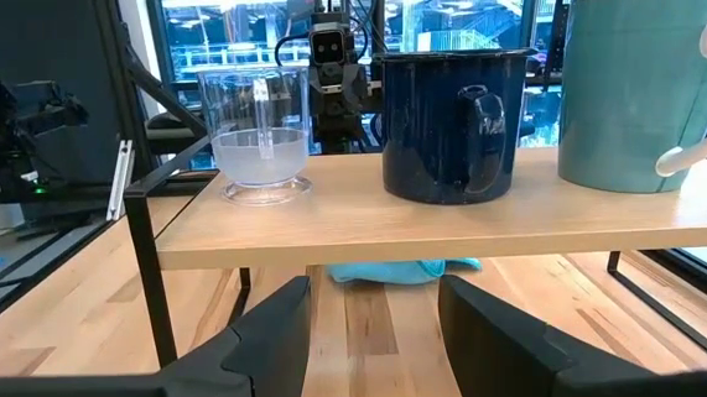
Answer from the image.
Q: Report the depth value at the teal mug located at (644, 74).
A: 230 mm.
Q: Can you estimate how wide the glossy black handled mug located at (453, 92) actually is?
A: 82 mm.
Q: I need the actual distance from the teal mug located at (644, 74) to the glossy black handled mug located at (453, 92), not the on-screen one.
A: 116 mm.
